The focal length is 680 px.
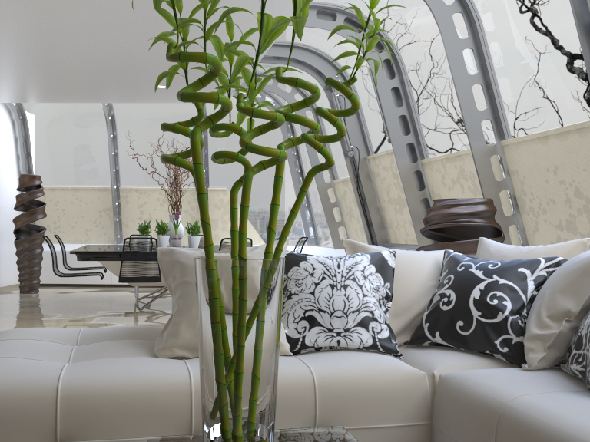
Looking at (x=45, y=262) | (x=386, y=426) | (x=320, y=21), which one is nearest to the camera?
(x=386, y=426)

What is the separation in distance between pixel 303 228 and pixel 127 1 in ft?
21.6

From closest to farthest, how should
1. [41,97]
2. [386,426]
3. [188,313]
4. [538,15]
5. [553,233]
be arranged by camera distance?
[386,426] < [188,313] < [538,15] < [553,233] < [41,97]

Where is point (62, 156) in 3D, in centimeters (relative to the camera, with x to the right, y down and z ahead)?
(-401, -112, 1168)

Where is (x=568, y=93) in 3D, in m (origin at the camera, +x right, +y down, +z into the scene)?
(1.87, -0.88, 4.71)

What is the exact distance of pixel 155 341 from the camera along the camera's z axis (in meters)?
3.11

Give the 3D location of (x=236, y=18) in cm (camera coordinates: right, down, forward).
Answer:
(-52, -182, 614)

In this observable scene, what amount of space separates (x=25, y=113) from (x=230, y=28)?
10679 mm

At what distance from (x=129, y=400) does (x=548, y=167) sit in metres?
3.77

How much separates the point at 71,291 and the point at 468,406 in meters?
9.41

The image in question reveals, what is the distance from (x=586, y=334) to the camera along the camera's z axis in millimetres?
2318

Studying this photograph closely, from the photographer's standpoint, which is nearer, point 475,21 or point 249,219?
point 475,21

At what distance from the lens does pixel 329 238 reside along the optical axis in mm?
11037

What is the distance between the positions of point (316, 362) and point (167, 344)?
0.63 meters

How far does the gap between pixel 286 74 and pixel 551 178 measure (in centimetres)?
535

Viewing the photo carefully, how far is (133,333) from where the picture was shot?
11.0ft

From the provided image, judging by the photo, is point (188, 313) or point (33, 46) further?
point (33, 46)

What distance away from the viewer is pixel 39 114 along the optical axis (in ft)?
37.5

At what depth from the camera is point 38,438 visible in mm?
2281

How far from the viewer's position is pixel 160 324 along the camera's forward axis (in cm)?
713

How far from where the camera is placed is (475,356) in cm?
283

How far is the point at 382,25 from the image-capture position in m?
6.83

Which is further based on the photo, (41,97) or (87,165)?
(87,165)
